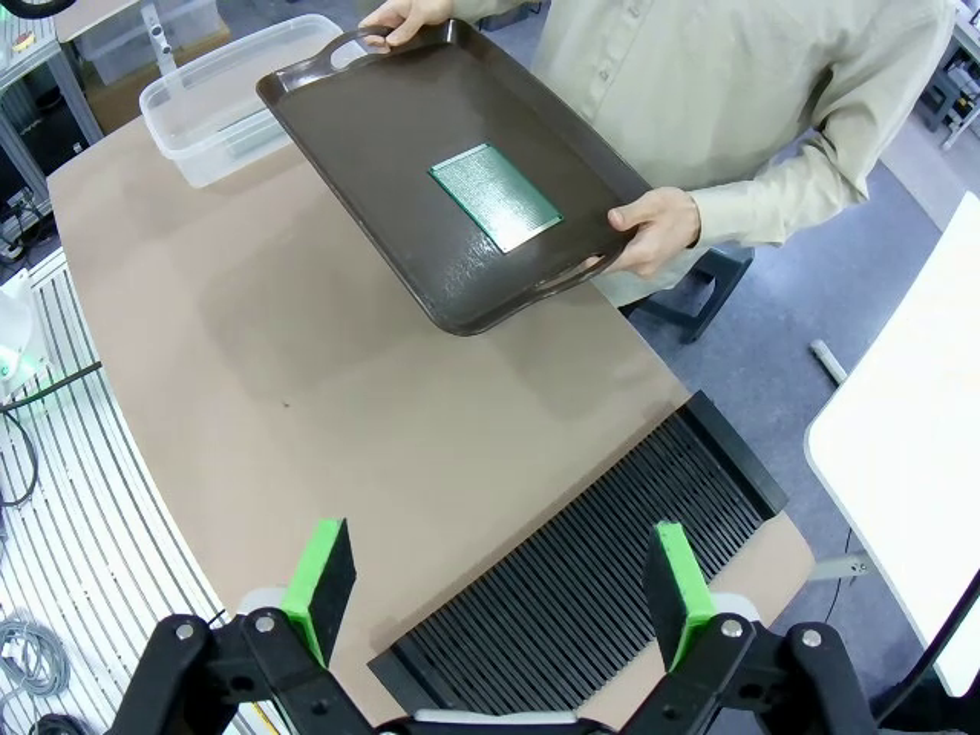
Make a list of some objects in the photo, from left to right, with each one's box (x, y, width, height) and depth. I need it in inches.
clear plastic container: [77, 0, 145, 84], 49.4 in
clear plastic container: [139, 15, 202, 173], 29.4 in
black ribbed panel: [374, 395, 410, 319], 21.5 in
green circuit board: [429, 144, 133, 109], 21.4 in
black stool: [620, 247, 133, 96], 55.9 in
white table: [807, 194, 173, 503], 26.9 in

